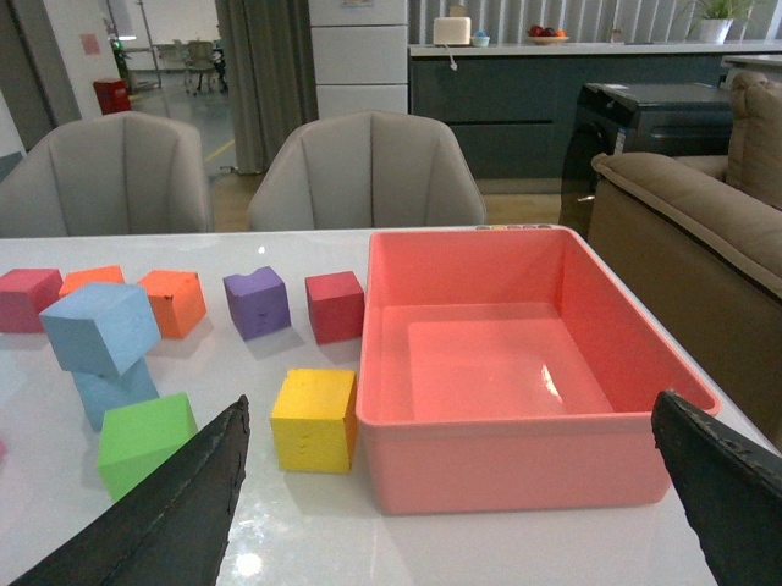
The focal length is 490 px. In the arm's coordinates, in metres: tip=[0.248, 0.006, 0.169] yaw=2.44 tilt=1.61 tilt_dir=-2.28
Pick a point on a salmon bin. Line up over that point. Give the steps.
Salmon bin: at (517, 369)
Going straight down, the gripper lands: below the image
Error right in the image ~ 0.120 m
Error up in the image ~ 0.351 m
Image right, in the arm's axes = (cos(yaw), sin(yaw)) = (cos(2.44), sin(2.44)) = (-0.764, 0.645)
Image up, in the arm's axes = (-sin(yaw), cos(yaw)) = (-0.645, -0.764)
Move = error right * image right + error up * image up = 0.120 * (-0.764, 0.645) + 0.351 * (-0.645, -0.764) = (-0.318, -0.191) m
Target = tip + move = (0.248, 0.006) + (-0.318, -0.191) = (-0.070, -0.185) m
Distance to move = sqrt((-0.318)**2 + (-0.191)**2) = 0.371 m
Lined up before the move (within 0.02 m)? 0.371 >= 0.02, so no
